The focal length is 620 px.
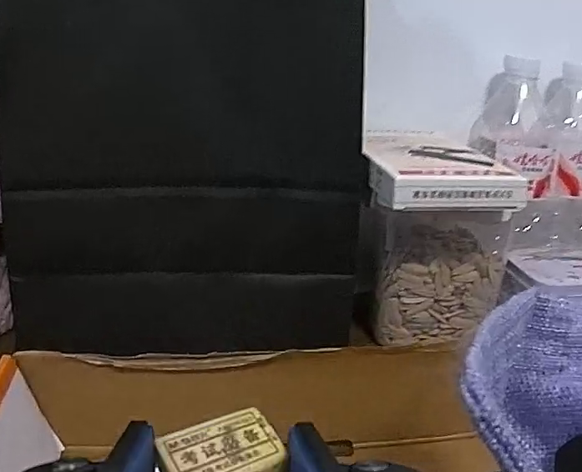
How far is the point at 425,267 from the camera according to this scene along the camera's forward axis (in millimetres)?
457

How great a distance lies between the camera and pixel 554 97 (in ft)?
1.77

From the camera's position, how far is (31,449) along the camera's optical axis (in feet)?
0.95

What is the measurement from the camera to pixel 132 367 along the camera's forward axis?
1.047 feet

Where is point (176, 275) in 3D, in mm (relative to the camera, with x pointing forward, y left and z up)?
(444, 83, -29)

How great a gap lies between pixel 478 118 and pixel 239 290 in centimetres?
27.9

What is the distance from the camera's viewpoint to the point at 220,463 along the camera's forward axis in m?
0.14

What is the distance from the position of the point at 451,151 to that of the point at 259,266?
0.17 meters

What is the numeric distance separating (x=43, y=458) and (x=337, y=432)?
0.17m

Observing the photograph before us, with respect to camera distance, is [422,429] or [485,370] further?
[422,429]

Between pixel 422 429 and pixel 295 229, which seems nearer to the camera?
pixel 422 429

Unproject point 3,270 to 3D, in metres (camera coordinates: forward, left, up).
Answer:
(0.460, 0.230, -0.025)

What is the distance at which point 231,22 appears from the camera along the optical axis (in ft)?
1.30

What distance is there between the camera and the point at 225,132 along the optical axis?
418 mm

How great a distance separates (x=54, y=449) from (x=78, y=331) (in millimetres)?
139

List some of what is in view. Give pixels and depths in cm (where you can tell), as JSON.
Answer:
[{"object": "small tan eraser block", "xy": [221, 459], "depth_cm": 14.1}, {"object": "seed jar", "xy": [438, 266], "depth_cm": 45.8}, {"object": "open cardboard box", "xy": [234, 399]}, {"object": "black paper bag", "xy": [179, 124], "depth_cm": 41.4}]

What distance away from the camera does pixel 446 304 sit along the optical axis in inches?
18.51

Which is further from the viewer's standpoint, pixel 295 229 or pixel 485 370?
pixel 295 229
